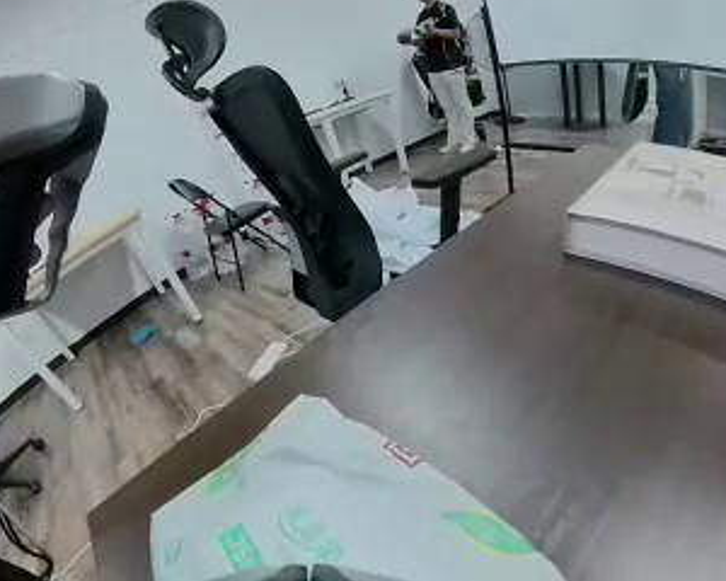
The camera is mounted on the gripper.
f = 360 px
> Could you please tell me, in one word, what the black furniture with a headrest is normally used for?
Sitting
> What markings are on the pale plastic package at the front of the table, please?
Green leaves and printed lettering
> Estimate the distance from the camera to the spot at pixel column 252, row 192. (in m) Just the number.
2.74
> The spot at pixel column 134, row 177 is it farther from camera than the spot at column 359, row 487?
Yes.
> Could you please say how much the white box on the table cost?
Can't tell from the photo
> In the actual world, the spot at column 359, row 487 is how far from the spot at pixel column 308, row 131 (m)? Just the number.
0.72
> Can you tell me which is farther away, the spot at pixel column 10, row 410 or the spot at pixel column 291, row 68?
spot at pixel column 291, row 68
